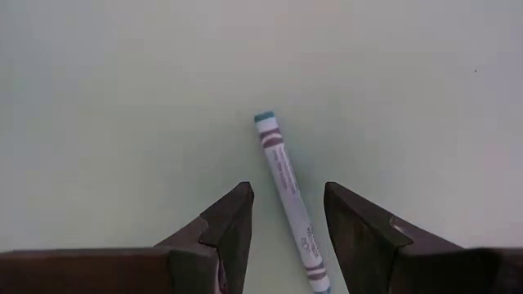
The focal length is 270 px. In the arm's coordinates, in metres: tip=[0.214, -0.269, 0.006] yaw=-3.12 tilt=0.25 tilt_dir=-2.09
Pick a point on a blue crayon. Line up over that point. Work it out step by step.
Blue crayon: pixel (288, 185)
Going straight down, the gripper lands at: (288, 195)
Offset right in the picture ≈ -0.001 m
Offset up in the picture ≈ 0.005 m
Picture right, in the arm's axes = (cos(yaw), sin(yaw)) = (cos(-3.12), sin(-3.12)) = (-1.000, -0.022)
Picture up, in the arm's axes = (-sin(yaw), cos(yaw)) = (0.022, -1.000)
Move = offset right · picture right + offset up · picture up = -0.001 · (-1.000, -0.022) + 0.005 · (0.022, -1.000) = (0.001, -0.005) m
New position = tip + move = (0.214, -0.269) + (0.001, -0.005) = (0.215, -0.274) m
Length of the move = √(0.001² + (-0.005)²) = 0.005 m
Lined up before moving (within 0.02 m)? 0.005 < 0.02, so yes
